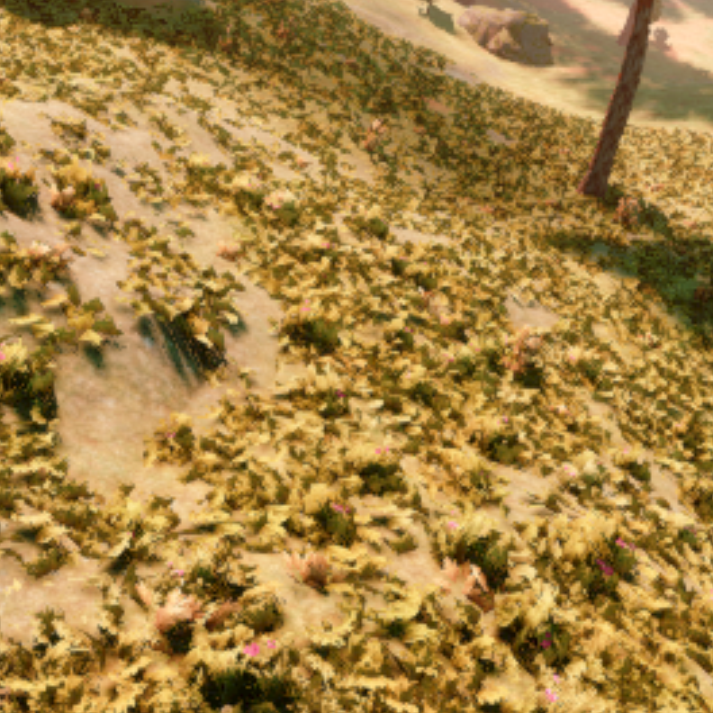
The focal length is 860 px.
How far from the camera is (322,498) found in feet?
24.2

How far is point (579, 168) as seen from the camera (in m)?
28.2

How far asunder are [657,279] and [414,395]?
33.2 feet

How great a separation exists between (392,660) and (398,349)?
5906 millimetres

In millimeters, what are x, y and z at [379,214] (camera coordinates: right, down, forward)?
(417, -2642, 15528)

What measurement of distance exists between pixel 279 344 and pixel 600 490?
4.10m

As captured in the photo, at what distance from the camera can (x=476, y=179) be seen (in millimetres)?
24201

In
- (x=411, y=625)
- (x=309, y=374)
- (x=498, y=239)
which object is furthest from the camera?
(x=498, y=239)

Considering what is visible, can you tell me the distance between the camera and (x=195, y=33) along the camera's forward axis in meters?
23.9

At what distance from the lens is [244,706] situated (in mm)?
5426

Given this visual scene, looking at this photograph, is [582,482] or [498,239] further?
[498,239]

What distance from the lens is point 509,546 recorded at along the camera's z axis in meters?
8.18

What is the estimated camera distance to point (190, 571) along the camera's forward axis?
622 cm

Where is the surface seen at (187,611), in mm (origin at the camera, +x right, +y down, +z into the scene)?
(-1110, 1640, 5862)

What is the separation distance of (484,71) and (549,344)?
29827 mm

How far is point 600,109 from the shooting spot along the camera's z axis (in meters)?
39.7

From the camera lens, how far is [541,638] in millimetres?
6942

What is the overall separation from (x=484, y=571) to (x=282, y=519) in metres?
1.83

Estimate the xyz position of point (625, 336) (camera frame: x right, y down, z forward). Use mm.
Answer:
(4954, -453, 16021)

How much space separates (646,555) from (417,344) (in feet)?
13.9

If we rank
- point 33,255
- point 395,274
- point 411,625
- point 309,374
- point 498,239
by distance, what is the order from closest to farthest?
1. point 411,625
2. point 33,255
3. point 309,374
4. point 395,274
5. point 498,239

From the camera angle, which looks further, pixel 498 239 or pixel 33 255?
pixel 498 239

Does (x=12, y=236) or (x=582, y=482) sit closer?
(x=12, y=236)
